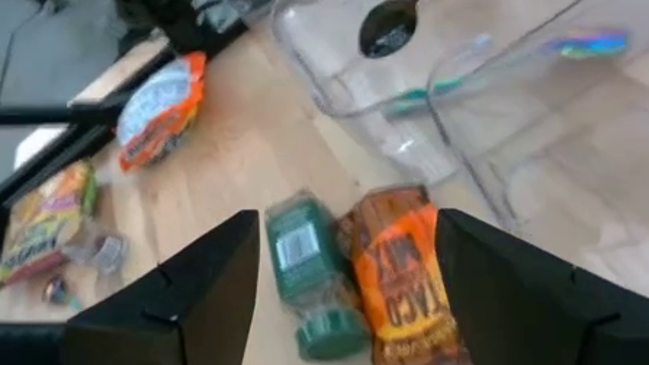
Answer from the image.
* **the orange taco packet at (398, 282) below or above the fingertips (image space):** below
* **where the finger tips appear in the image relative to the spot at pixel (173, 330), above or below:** above
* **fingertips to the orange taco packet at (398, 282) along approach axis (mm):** 140
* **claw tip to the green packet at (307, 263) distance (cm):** 20
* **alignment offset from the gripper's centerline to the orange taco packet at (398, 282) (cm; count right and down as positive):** 5, 12
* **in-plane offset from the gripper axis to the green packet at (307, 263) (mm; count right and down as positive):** -7, 120
